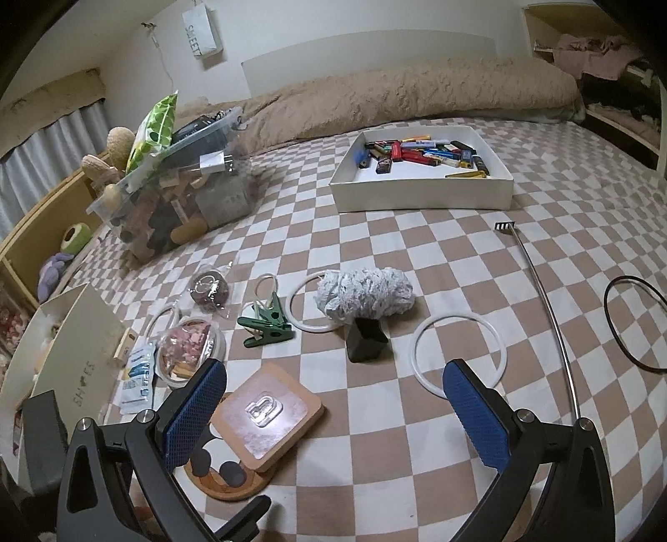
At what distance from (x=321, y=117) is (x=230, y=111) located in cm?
39.2

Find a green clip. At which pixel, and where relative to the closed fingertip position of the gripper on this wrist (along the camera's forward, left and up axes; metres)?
[267, 329], offset (0.099, 0.064, -0.003)

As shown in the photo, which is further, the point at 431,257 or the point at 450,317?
the point at 431,257

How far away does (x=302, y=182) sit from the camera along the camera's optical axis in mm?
498

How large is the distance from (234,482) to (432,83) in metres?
0.968

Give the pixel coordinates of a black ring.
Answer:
(638, 325)

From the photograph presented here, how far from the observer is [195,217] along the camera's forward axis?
0.451 m

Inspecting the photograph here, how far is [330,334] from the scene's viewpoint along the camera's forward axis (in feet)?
0.751

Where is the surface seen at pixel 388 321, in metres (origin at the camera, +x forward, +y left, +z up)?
(0.224, -0.046, -0.031)

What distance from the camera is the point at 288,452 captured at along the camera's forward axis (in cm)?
15.8

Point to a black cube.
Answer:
[367,342]

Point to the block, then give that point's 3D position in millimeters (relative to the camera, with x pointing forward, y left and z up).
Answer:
(267, 413), at (166, 50, -91)

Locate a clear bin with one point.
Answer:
(179, 196)

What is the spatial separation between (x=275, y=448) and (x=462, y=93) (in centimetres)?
93.7

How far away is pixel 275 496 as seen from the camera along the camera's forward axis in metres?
0.134

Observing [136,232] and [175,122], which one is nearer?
[136,232]

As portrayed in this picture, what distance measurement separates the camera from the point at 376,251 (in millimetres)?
297

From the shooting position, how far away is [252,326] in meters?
0.225

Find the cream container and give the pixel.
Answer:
(79, 359)

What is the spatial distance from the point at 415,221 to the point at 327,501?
0.320 meters

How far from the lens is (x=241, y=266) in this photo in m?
0.340

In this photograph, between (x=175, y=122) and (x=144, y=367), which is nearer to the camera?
(x=144, y=367)

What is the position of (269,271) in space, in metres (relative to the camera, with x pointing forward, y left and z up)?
(0.317, 0.083, 0.020)
